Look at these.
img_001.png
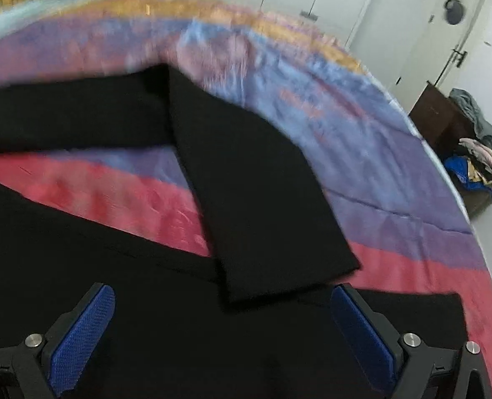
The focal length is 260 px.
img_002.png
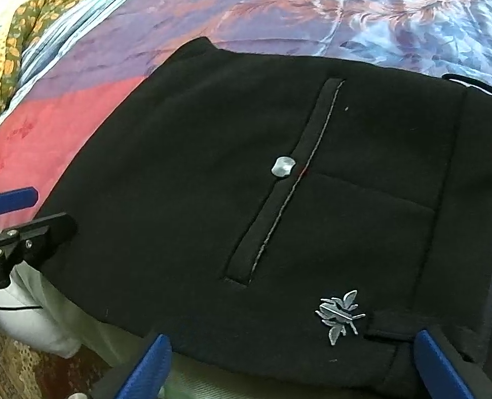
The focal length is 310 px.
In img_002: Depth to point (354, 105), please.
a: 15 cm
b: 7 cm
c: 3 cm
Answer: a
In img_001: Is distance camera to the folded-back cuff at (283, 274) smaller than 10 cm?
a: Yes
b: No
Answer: b
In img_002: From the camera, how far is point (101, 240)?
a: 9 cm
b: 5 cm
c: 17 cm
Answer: c
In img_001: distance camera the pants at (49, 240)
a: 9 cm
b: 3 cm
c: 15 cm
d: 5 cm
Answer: c
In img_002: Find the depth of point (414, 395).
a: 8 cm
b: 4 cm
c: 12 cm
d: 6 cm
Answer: a
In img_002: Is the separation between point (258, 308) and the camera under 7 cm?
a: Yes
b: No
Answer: b
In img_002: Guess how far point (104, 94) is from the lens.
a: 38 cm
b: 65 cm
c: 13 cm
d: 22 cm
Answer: a
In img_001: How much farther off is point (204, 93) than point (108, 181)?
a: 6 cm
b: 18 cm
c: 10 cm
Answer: c
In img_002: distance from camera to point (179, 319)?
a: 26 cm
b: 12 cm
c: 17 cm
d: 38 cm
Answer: b
